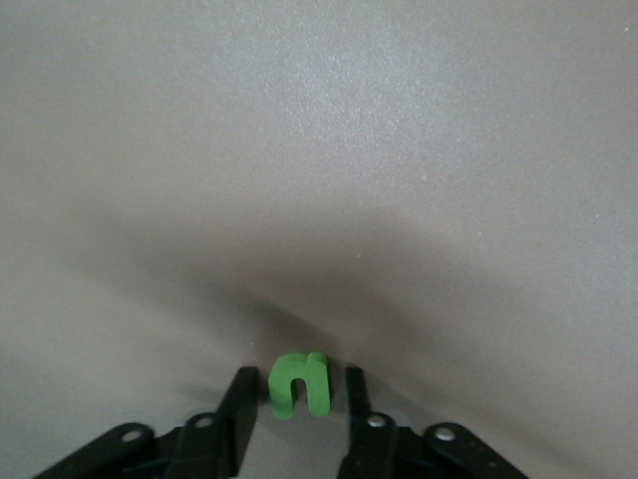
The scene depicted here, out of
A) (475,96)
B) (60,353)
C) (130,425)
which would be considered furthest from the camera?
(60,353)

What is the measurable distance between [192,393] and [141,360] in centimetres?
2.5

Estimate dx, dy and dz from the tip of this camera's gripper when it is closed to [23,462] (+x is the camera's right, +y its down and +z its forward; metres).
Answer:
(-0.118, 0.032, 0.001)

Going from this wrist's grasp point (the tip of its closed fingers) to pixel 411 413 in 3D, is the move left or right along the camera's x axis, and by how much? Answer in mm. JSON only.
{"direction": "right", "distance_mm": 47}

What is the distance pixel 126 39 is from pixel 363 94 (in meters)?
0.09

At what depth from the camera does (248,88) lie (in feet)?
0.45

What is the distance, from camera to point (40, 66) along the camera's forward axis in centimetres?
13.8

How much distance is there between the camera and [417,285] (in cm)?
14.9

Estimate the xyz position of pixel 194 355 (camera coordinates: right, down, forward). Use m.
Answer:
(-0.051, 0.045, 0.155)

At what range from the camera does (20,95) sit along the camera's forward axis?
14.0 cm

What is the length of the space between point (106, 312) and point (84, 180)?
0.172ft

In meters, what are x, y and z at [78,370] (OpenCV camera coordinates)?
(-0.101, 0.052, 0.158)

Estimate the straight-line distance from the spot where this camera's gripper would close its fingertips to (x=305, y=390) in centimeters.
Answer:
0.8

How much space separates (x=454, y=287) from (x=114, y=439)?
0.400 ft

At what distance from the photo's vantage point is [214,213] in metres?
0.15

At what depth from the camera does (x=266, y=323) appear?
0.501 feet

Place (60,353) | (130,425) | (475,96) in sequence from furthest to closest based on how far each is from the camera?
(60,353) → (475,96) → (130,425)

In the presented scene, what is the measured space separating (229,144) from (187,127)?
0.054 feet

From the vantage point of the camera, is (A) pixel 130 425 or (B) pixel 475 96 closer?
(A) pixel 130 425

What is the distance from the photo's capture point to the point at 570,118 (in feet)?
0.45

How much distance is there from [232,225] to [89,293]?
6.5 centimetres

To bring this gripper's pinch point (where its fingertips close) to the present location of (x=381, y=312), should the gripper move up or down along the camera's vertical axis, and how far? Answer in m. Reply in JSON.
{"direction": "up", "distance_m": 0.035}

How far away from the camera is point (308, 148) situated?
0.463ft

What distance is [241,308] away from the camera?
0.15 m

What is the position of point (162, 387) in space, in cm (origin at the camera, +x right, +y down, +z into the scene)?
(-6.6, 5.9, 15.8)

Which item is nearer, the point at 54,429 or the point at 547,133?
the point at 547,133
